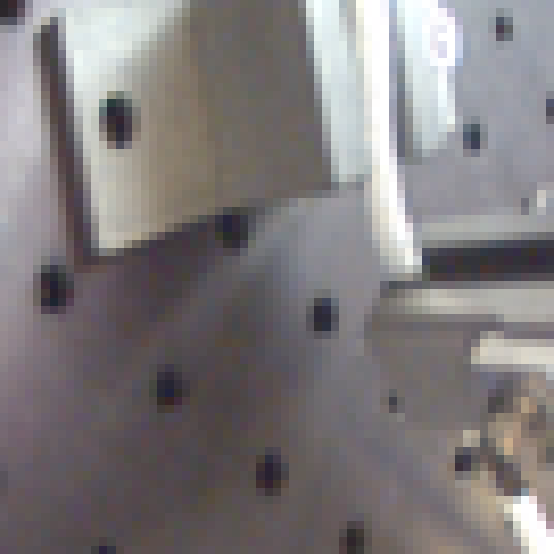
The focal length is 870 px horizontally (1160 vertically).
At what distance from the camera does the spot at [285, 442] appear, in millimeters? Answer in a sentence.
The distance from the camera to the spot at [285, 442] is 154 millimeters.

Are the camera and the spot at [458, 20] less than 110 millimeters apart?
no

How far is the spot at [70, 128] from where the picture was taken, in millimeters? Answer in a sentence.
The spot at [70, 128] lies at roughly 126 millimeters from the camera.

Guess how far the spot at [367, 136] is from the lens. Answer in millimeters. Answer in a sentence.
From the lens, the spot at [367, 136] is about 127 millimeters away.

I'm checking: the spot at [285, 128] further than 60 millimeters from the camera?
yes

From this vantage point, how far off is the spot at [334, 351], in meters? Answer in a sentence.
The estimated depth of the spot at [334, 351] from the camera is 0.16 meters.

